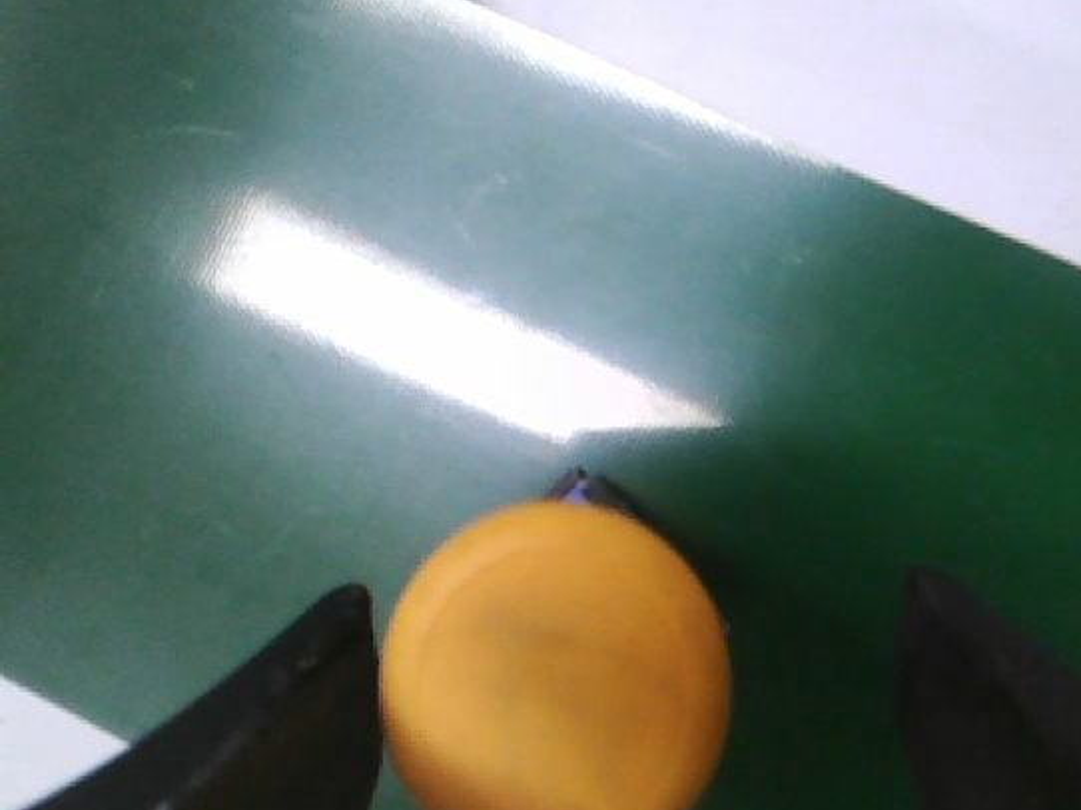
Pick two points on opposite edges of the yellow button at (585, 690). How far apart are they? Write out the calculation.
Physical size ≈ 3.3 cm
Edge pixels: (383, 690), (728, 690)
Apparent size = 728 - 383 = 345 px
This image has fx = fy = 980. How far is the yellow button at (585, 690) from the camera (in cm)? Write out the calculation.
Distance from the camera = focal length · physical size / apparent size = 980 · 3.3 / 345 = 9.4 cm
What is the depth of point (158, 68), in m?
0.190
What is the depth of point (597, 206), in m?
0.185
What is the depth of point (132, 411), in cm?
18.4
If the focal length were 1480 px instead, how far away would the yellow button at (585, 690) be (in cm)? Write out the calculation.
Distance from the camera = focal length · physical size / apparent size = 1480 · 3.3 / 345 = 14.2 cm
